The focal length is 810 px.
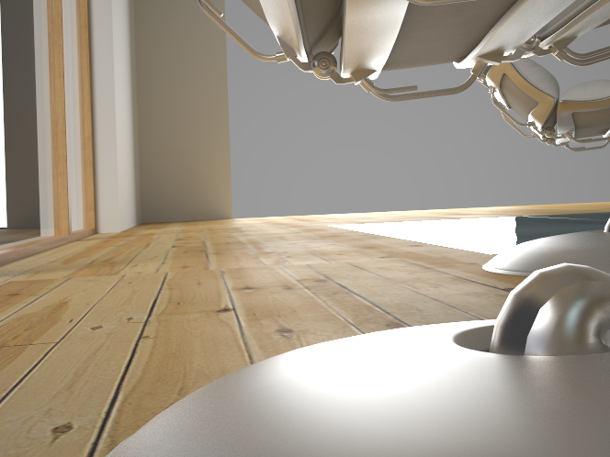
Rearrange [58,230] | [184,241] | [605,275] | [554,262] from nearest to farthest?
1. [605,275]
2. [554,262]
3. [184,241]
4. [58,230]

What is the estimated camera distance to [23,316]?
4.04ft

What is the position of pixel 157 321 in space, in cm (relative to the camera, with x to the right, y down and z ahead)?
(-20, 12, 111)

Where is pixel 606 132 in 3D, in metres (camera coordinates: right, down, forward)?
(0.61, -0.19, 1.62)

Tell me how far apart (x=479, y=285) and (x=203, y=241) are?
6.54 ft

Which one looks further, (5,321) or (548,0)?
(5,321)

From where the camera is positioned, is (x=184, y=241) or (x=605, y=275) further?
(x=184, y=241)

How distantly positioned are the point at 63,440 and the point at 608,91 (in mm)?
1070

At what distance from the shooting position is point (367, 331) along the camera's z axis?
943 millimetres

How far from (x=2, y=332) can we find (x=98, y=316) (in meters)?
0.15

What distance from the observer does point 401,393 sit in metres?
0.41

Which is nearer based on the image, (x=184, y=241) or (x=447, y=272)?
(x=447, y=272)

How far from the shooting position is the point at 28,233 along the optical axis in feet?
9.45

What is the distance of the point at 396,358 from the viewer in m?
0.47

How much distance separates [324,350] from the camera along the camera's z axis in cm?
55

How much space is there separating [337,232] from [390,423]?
10.2 feet

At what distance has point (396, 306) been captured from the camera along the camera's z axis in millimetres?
1143

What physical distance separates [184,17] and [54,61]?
11.2 feet

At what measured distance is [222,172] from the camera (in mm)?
6871

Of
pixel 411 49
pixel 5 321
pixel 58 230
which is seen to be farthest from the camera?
pixel 58 230

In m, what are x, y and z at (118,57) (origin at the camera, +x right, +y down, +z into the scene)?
(-1.14, -1.04, 4.97)

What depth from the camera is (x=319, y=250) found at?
241 cm

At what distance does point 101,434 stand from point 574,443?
355 millimetres
